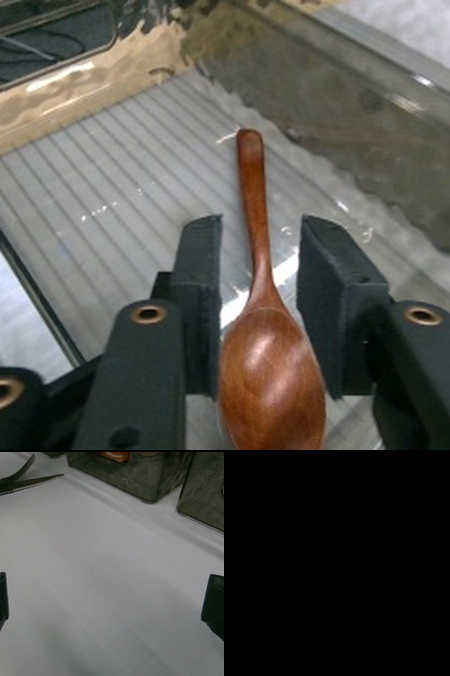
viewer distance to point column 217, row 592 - 80 mm
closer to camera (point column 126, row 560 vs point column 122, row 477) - Point column 126, row 560
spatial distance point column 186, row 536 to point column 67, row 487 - 151 mm
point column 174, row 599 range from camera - 152 mm
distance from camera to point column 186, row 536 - 194 mm
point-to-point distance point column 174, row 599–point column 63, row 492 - 175 mm
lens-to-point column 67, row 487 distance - 248 mm
